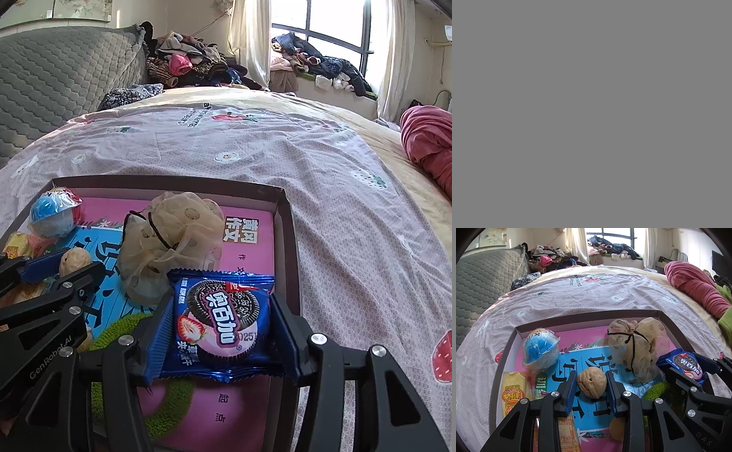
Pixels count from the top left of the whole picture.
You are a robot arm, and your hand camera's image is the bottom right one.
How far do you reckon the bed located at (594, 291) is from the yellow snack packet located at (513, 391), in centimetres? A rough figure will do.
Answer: About 32 cm.
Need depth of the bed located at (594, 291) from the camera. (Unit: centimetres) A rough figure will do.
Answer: About 30 cm.
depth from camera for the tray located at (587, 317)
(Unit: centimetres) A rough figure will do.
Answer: About 19 cm.
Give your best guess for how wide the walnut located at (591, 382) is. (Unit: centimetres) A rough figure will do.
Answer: About 3 cm.
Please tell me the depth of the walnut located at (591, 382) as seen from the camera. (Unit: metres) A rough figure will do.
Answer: About 0.10 m.
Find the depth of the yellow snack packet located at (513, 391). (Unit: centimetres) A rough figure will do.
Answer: About 9 cm.
